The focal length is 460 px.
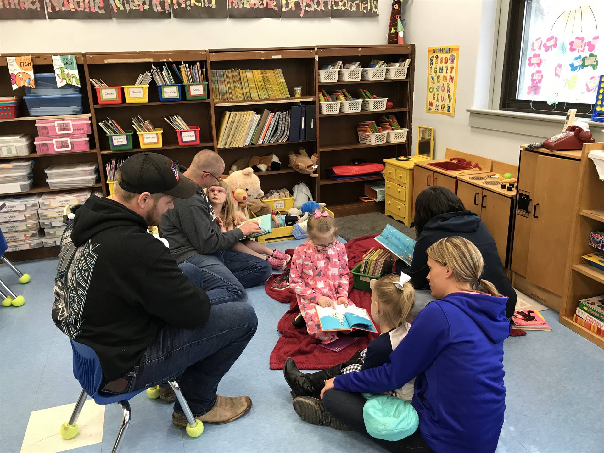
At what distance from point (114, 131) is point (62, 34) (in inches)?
35.8

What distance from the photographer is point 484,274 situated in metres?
2.39

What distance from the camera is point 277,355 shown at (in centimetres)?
252

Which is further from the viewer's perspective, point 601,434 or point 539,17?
point 539,17

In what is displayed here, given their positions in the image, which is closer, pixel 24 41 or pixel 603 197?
pixel 603 197

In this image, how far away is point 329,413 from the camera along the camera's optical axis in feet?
6.46

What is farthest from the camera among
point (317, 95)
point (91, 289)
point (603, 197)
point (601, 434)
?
point (317, 95)

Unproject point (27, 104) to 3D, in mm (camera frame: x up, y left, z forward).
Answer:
(998, 2255, 3809)

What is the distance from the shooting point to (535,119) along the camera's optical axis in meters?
3.42

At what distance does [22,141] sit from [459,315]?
149 inches

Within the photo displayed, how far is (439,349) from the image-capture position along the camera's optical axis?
4.97 feet

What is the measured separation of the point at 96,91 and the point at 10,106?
2.20 feet

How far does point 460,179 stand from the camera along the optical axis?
3707mm

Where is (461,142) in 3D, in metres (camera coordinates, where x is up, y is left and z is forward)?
(0.79, -1.49, 4.34)

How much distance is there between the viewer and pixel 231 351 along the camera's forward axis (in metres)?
1.88

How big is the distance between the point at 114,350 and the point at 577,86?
3.43 m

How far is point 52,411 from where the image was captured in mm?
2166

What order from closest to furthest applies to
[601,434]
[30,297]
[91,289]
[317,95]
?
[91,289] → [601,434] → [30,297] → [317,95]

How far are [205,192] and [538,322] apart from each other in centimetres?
227

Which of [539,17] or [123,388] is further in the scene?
[539,17]

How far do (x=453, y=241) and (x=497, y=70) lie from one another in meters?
2.88

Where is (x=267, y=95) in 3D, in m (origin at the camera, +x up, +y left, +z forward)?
(1.28, 0.34, 4.52)

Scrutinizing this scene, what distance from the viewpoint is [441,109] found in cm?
452
